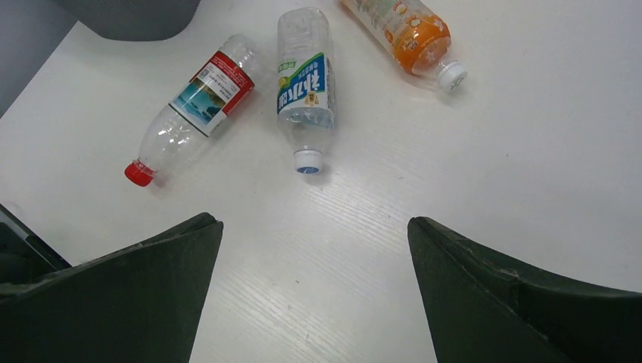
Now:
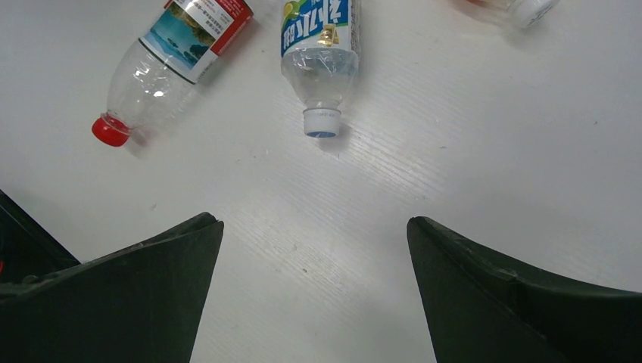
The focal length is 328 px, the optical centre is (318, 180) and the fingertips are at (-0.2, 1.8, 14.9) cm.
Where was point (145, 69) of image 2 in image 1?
[172, 124]
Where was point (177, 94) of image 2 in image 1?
[194, 144]
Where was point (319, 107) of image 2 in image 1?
[305, 149]
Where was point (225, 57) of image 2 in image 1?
[232, 116]
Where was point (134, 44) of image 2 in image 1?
[165, 108]
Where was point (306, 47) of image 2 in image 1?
[295, 106]
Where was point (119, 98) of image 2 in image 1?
[149, 147]
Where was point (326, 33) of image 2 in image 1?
[309, 97]
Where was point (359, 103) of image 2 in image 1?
[335, 148]
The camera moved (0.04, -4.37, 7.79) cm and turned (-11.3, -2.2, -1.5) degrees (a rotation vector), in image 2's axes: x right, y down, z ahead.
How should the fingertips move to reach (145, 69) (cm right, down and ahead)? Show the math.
Match in image 1: (172, 124)
Lens distortion: small
Corrected for the turn = (172, 124) rotated by (11.3, 2.2, 1.5) degrees = (182, 52)
Disparity in x = 182 - 145 = 37 px
Pixels from centre = 182 - 318 = -136 px
Depth = (focal length · move right - pixels from centre · move ahead) / disparity = (328 · 0.04 - (-136) · 7.79) / 37 = (13.12 - (-1059.44)) / 37 = 1072.56 / 37 = 29.0 cm
Right of the camera ≈ -15.5 cm
Down from the camera ≈ -9.9 cm
Offset = (right, down, depth) - fingertips = (-15.5, -9.9, 29.0) - (-0.2, 1.8, 14.9) = (-15.3, -11.7, 14.1) cm
Between the fingers? no
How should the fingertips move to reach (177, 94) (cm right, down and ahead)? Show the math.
Match in image 1: (194, 144)
Lens distortion: small
Corrected for the turn = (194, 144) rotated by (11.3, 2.2, 1.5) degrees = (205, 74)
Disparity in x = 205 - 177 = 28 px
Pixels from centre = 205 - 318 = -113 px
Depth = (focal length · move right - pixels from centre · move ahead) / disparity = (328 · 0.04 - (-113) · 7.79) / 28 = (13.12 - (-880.27)) / 28 = 893.39 / 28 = 31.9 cm
Right of the camera ≈ -13.8 cm
Down from the camera ≈ -8.5 cm
Offset = (right, down, depth) - fingertips = (-13.8, -8.5, 31.9) - (-0.2, 1.8, 14.9) = (-13.6, -10.3, 17.0) cm
Between the fingers? no
